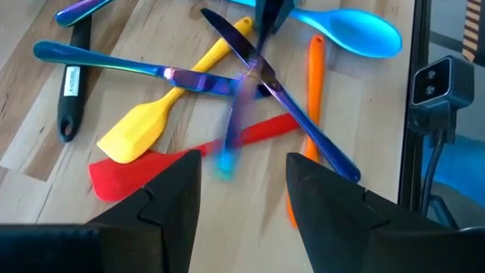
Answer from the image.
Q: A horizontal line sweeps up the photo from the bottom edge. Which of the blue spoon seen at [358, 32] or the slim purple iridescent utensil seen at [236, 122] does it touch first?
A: the slim purple iridescent utensil
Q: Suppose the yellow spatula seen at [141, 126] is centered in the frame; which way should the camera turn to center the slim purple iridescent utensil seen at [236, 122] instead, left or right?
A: right
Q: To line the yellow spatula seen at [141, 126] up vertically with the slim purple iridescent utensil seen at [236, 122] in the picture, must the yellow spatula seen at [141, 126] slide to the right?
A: yes
